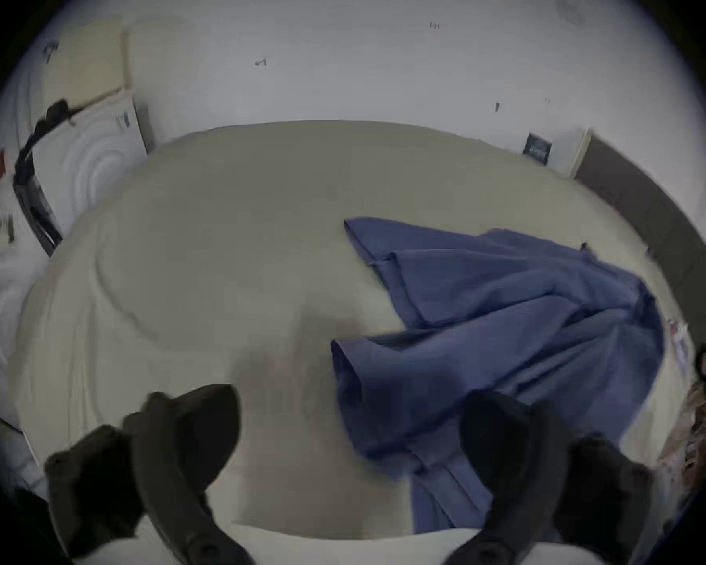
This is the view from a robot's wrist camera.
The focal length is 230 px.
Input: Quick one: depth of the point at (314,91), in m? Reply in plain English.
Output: The point at (314,91) appears at a camera distance of 0.661 metres.
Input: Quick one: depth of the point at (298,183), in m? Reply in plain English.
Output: The point at (298,183) appears at a camera distance of 0.305 metres.
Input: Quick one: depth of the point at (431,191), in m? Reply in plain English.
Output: The point at (431,191) appears at a camera distance of 0.313 metres.
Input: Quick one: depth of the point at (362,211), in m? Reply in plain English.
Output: The point at (362,211) appears at a camera distance of 0.261 metres.
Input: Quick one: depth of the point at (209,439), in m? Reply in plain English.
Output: The point at (209,439) appears at a camera distance of 0.056 metres.
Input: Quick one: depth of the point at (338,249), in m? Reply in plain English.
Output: The point at (338,249) appears at a camera distance of 0.217 metres.
